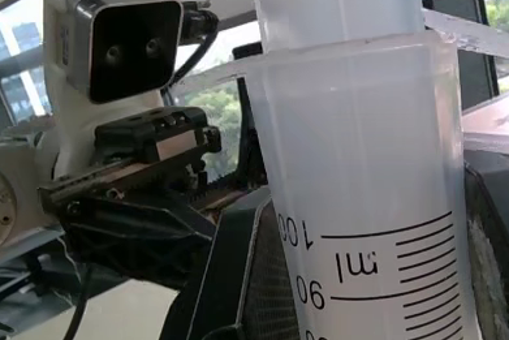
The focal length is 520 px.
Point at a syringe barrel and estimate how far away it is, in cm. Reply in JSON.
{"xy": [358, 116], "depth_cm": 7.6}
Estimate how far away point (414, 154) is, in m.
0.078
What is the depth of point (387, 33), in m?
0.079
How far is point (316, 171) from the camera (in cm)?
7.9
